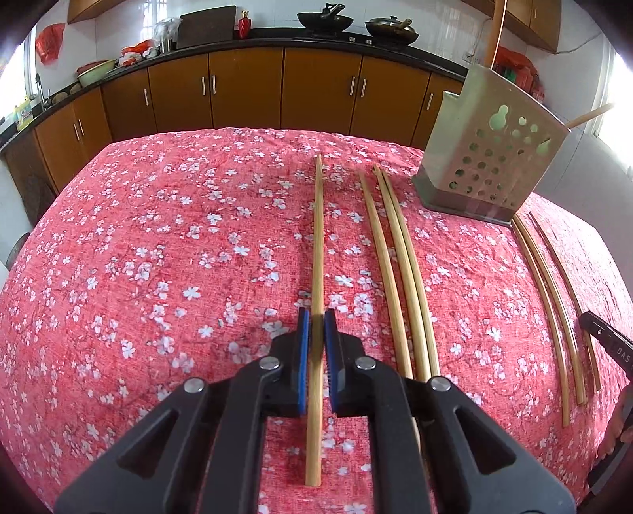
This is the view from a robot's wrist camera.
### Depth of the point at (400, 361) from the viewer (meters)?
About 0.118 m.

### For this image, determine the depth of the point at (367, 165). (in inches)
About 9.7 in.

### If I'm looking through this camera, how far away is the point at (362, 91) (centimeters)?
About 102.1 cm.

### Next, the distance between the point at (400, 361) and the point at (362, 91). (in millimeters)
About 1301 mm.

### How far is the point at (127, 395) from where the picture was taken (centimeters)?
About 8.6 cm.

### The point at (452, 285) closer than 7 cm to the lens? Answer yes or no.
No.

